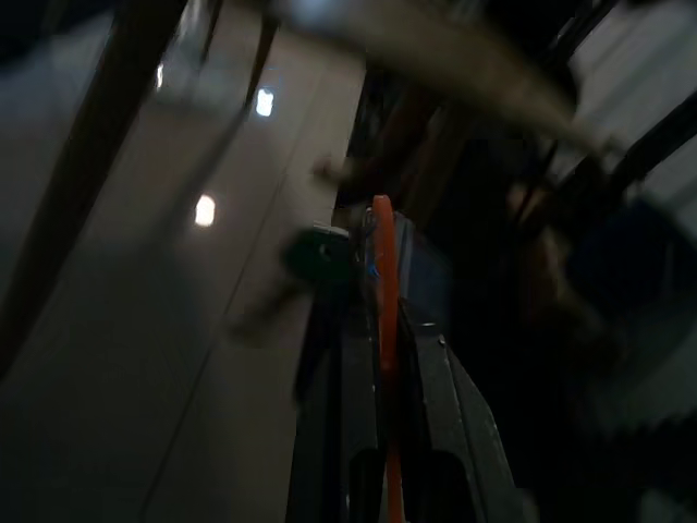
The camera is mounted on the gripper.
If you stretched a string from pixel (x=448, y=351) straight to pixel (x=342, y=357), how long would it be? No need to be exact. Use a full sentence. The distance separating pixel (x=448, y=351) and pixel (x=342, y=357) is roughly 2 cm.
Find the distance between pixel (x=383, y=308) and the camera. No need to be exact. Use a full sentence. The estimated depth of pixel (x=383, y=308) from the camera is 10 cm.
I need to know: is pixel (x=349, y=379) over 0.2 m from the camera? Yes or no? No
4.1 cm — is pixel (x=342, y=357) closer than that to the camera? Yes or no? No
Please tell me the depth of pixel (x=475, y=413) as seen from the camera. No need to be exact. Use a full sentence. From the lens, pixel (x=475, y=413) is about 7 cm away.
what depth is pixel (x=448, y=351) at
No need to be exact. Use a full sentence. The range from the camera to pixel (x=448, y=351) is 8 cm.
